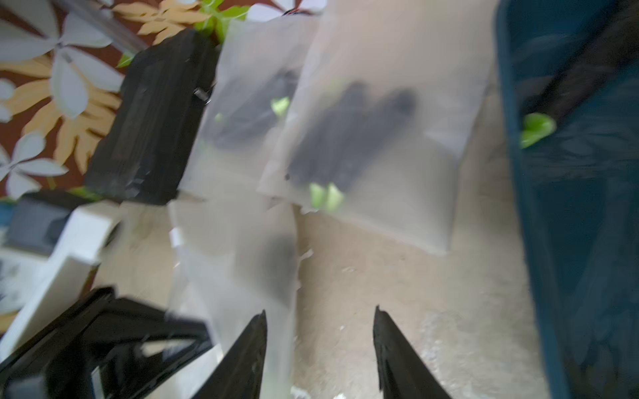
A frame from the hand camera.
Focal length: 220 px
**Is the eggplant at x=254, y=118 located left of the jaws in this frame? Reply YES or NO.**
YES

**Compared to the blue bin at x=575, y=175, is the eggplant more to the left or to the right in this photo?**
left

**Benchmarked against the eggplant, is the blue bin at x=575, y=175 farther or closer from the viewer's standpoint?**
closer

